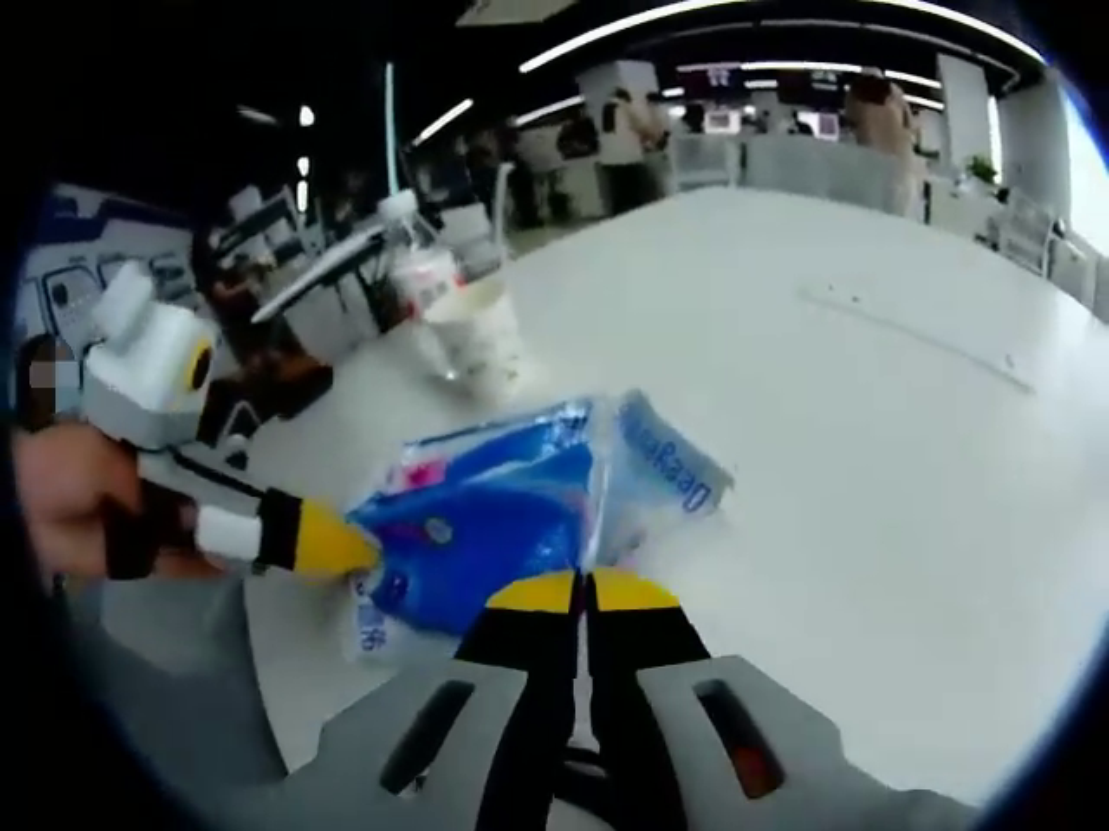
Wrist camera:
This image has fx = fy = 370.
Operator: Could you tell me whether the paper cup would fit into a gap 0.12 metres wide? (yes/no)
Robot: Yes
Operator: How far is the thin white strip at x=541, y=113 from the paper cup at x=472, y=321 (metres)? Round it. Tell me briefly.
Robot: 4.4 metres
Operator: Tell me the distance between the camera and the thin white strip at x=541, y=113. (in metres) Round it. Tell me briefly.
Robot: 3.2 metres.
